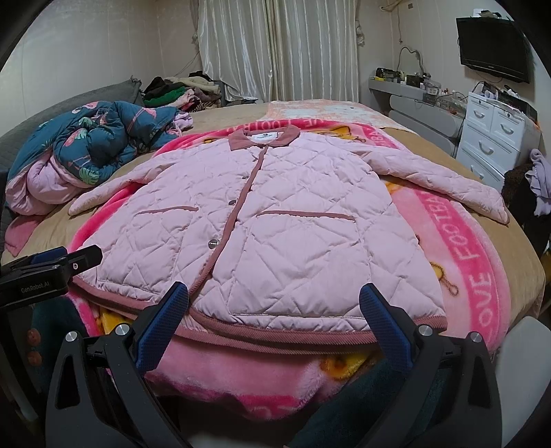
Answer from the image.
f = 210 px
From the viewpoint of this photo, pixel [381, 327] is 8.1 cm away.
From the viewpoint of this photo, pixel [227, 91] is 239.3 cm away.
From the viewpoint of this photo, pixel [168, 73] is 215.1 cm away.
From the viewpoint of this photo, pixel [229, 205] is 34.3 cm away.
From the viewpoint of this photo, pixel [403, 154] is 45.1 cm away.
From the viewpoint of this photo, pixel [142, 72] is 172.4 cm away.
